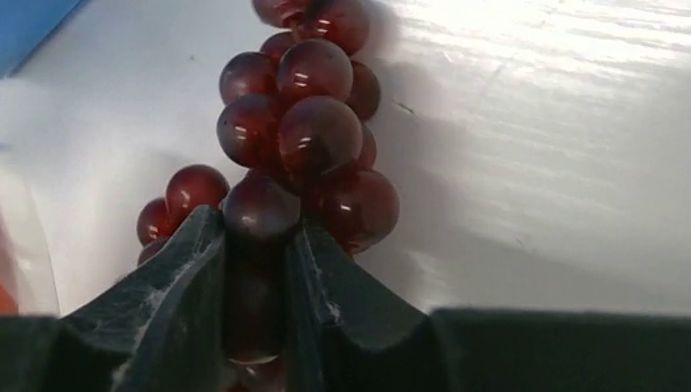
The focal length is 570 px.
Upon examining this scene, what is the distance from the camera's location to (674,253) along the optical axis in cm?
14.8

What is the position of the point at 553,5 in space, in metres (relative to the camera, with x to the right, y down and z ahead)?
(0.053, -0.049, 0.151)

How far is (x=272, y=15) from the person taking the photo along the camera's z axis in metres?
0.171

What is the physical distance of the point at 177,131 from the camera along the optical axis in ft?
0.725

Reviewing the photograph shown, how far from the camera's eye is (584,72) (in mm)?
151

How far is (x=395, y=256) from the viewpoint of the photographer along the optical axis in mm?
182

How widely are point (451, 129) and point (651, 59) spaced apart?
51 millimetres

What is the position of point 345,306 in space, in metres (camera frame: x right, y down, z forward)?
(0.000, 0.016, 0.087)

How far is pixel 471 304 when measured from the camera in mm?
177

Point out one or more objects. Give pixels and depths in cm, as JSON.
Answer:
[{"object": "grapes", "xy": [304, 125], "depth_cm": 13.8}]

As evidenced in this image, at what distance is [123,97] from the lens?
0.768ft

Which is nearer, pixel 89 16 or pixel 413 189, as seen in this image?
pixel 413 189

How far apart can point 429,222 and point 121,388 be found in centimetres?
13.6

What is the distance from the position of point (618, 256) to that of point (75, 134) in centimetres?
22.5

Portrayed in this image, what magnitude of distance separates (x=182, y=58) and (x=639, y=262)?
165 millimetres

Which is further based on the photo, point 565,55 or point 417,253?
point 417,253

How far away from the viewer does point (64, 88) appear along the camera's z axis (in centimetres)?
25.3
